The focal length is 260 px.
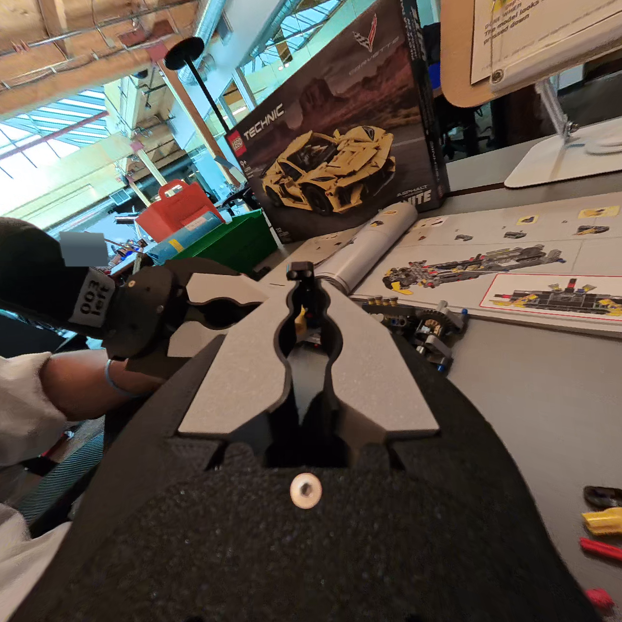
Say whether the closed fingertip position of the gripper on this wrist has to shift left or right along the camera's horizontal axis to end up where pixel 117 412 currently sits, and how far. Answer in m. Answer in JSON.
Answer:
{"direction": "left", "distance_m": 0.261}

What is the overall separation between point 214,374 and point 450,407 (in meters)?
0.067

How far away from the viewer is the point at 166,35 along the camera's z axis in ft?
13.424

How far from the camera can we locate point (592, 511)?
0.386 ft

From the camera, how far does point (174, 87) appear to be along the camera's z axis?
4292mm

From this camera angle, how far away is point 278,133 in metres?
0.479

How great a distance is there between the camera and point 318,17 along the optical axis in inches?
170.87

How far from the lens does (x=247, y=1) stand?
12.557ft

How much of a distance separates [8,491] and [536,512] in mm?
2454

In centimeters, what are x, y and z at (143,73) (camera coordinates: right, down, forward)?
(-289.0, -409.4, 449.0)

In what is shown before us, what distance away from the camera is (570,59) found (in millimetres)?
250

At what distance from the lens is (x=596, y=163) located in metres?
0.310

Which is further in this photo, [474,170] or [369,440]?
[474,170]

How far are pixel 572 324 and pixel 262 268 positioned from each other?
19.83 inches

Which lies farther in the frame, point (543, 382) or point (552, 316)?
point (552, 316)

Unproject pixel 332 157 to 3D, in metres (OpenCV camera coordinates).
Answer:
(0.037, -0.266, 0.454)

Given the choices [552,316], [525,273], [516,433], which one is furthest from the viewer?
[525,273]

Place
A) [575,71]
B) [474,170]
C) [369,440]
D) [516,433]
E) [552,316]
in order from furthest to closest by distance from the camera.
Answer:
[575,71], [474,170], [552,316], [516,433], [369,440]

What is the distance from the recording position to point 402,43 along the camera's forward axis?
1.039 feet

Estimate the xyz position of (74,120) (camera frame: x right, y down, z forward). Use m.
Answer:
(-4.276, -3.450, 4.722)

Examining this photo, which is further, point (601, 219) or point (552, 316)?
point (601, 219)

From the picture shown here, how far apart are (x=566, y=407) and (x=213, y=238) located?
803 millimetres

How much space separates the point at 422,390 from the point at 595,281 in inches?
8.89

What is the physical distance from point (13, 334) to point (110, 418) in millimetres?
1279

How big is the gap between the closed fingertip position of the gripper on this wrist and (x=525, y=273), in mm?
211

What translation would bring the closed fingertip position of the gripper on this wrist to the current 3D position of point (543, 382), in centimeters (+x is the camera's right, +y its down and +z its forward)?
(14.8, 6.0, 1.3)

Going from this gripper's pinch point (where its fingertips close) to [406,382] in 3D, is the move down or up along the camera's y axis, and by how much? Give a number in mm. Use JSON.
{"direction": "down", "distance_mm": 36}
